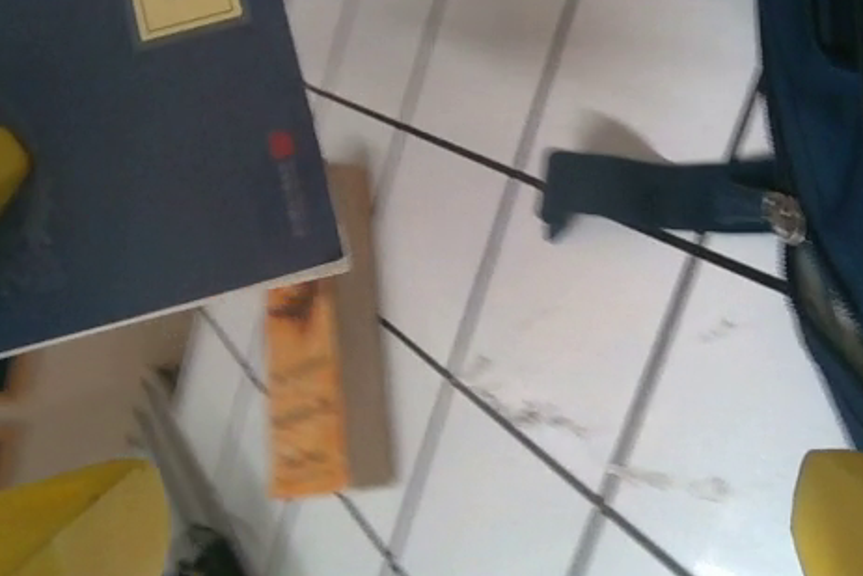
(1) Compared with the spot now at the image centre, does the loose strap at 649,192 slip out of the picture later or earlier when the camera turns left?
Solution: Earlier
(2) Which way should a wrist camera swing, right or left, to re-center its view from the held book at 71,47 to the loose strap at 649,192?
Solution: Right
